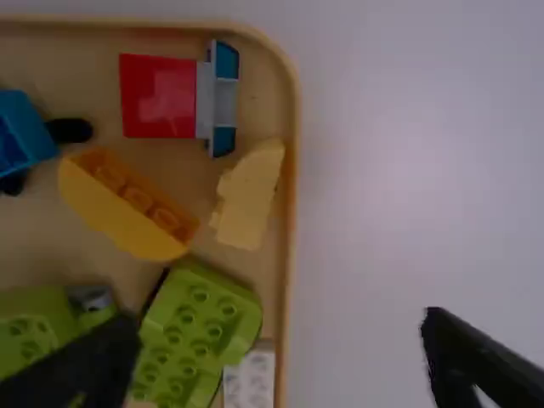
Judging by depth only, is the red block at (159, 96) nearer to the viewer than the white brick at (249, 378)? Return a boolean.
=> True
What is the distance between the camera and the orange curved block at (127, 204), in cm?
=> Along the camera's viewing axis, the orange curved block at (127, 204) is 14 centimetres out.
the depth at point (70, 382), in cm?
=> Point (70, 382) lies at roughly 7 centimetres from the camera.
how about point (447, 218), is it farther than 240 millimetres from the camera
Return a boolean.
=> False
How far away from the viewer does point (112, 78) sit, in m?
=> The distance from the camera to point (112, 78) is 0.15 metres.
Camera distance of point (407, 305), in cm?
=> In this image, the depth of point (407, 305) is roughly 20 centimetres.
